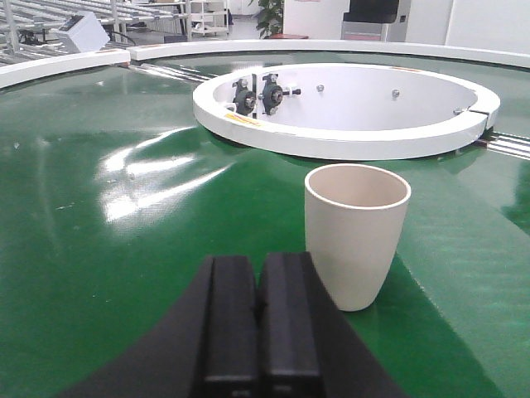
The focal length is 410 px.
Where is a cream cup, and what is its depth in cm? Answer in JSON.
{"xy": [356, 231], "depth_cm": 28.4}
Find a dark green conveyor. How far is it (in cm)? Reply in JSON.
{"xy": [108, 207], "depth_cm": 47.4}
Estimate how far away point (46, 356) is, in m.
0.286
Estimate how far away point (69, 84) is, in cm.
103.9
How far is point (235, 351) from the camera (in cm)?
8.5
